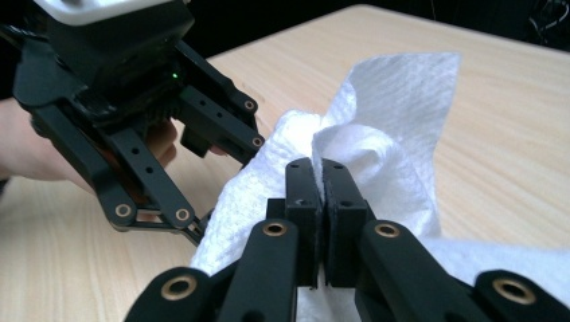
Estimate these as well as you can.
* **camera-to-pixel column 460, row 95 distance:** 0.31 metres
* **direct distance pixel column 538, row 188–pixel column 123, row 238:** 0.31 metres
* **farther of pixel column 109, row 109 and pixel column 123, row 238:** Pixel column 123, row 238
* **pixel column 539, row 137 depth value:** 0.25 metres
* **nearer of pixel column 538, row 188 and pixel column 42, row 126:** Pixel column 42, row 126
